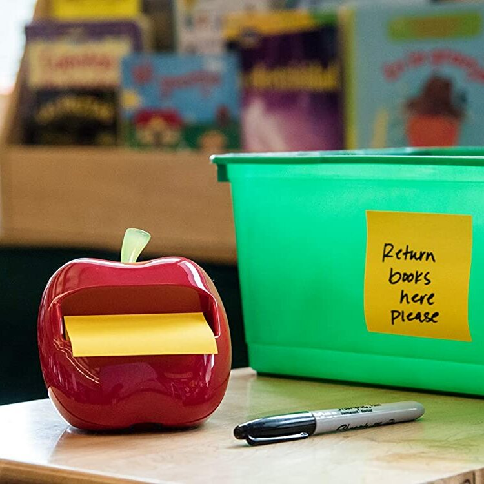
If I'm looking through this camera, how far away is the point at (188, 272)? Use a full sentence. In camera coordinates, the point at (188, 272) has a depth of 83.6 cm.
Find the distance between the green apple stem and the camera. Use a full sentence. The estimated depth of the green apple stem from the camera is 85.3 cm.
If I drew a straight line from the black marker near (325, 422) to the green apple stem near (133, 244), how long would it be? Use a full sentence. A string stretched from the black marker near (325, 422) to the green apple stem near (133, 244) would measure 14.5 cm.
depth of the red apple-shaped note dispenser
Use a full sentence. From the viewpoint of this photo, the red apple-shaped note dispenser is 80.7 cm away.
Give me the direct distance from the red apple-shaped note dispenser near (133, 341) to the yellow sticky note near (140, 334). Use a full sentence. The segment joining the red apple-shaped note dispenser near (133, 341) and the yellow sticky note near (140, 334) has a length of 0.8 cm.
How far away does the point at (134, 306) sit from the point where this was shot? Use a full sentence. From the viewpoint of this photo, the point at (134, 306) is 83.9 cm away.
